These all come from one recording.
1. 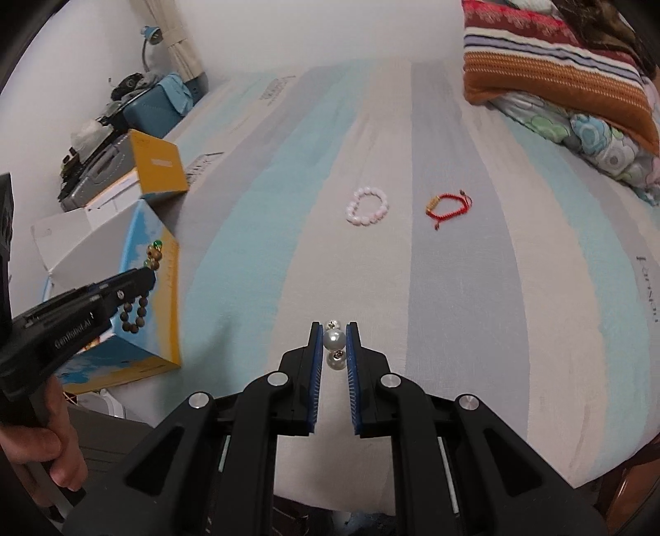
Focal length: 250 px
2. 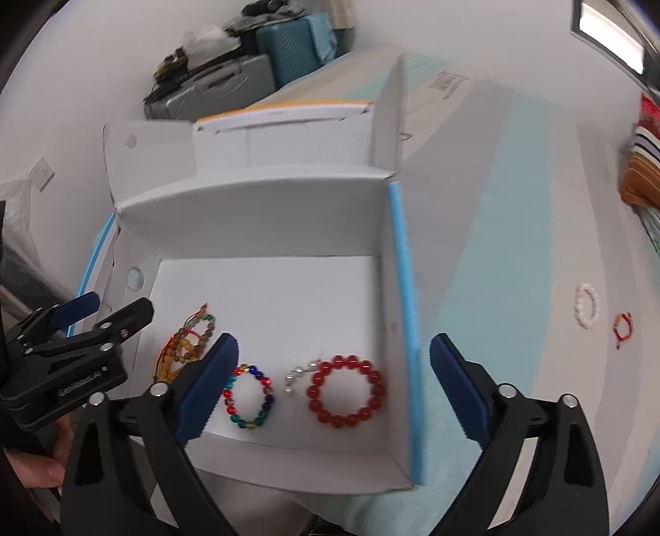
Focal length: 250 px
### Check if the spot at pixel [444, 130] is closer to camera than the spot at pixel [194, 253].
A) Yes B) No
B

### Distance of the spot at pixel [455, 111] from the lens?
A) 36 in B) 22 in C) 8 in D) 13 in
B

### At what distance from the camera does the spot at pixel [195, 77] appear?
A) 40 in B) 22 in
B

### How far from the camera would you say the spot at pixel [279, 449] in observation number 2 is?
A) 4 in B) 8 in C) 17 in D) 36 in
B

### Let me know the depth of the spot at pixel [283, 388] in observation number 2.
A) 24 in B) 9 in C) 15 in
B

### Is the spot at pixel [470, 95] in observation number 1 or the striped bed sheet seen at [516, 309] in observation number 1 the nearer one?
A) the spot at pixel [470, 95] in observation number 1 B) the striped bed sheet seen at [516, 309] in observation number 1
B

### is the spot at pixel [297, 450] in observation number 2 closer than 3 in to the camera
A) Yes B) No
B

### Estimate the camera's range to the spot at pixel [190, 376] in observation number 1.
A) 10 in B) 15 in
A

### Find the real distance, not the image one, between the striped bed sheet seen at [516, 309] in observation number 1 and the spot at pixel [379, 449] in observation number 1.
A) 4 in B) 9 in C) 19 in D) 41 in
B

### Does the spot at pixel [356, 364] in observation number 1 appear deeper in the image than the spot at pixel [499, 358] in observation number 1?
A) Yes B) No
B

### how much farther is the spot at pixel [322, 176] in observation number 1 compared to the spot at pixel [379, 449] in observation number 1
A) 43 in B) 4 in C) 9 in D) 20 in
C

